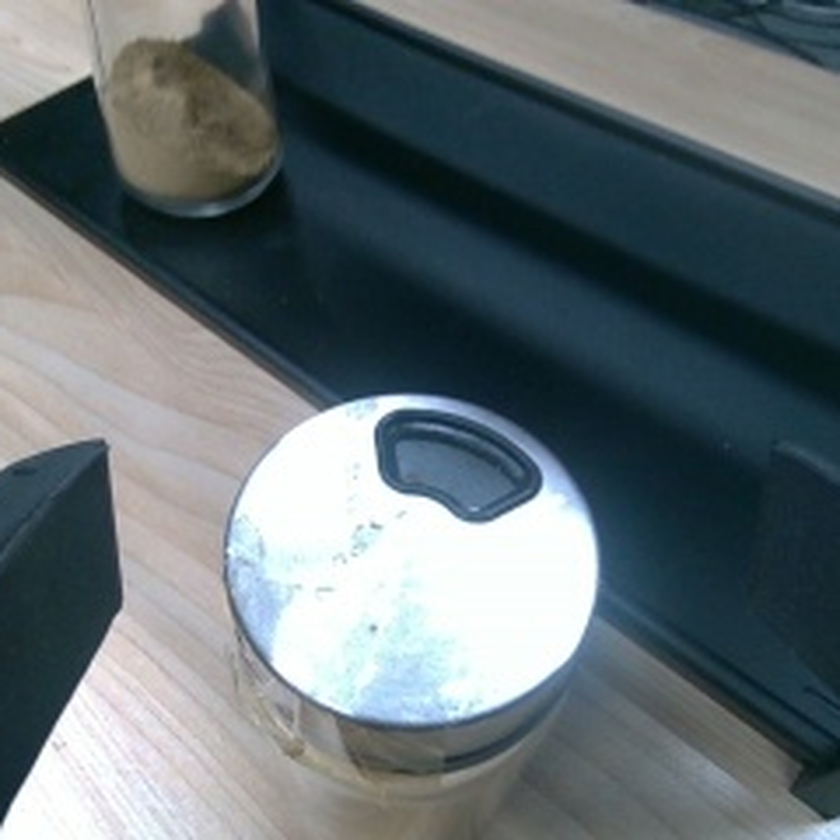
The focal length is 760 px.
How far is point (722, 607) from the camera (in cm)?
19.3
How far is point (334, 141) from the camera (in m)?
0.324
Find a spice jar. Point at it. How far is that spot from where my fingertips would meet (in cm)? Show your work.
Where the fingertips would meet: at (419, 465), depth ≈ 11.2 cm
Spice jar: at (176, 57), depth ≈ 24.8 cm
Ahead = object depth − fingertip depth = 24.8 − 11.2 = 13.6 cm
Right of the fingertips ≈ -6.9 cm
Down from the fingertips ≈ -12.5 cm
Total distance = √(ahead² + right² + down²) = √(13.6² + (-6.9)² + (-12.5)²) = 19.7 cm
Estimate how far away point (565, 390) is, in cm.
23.9
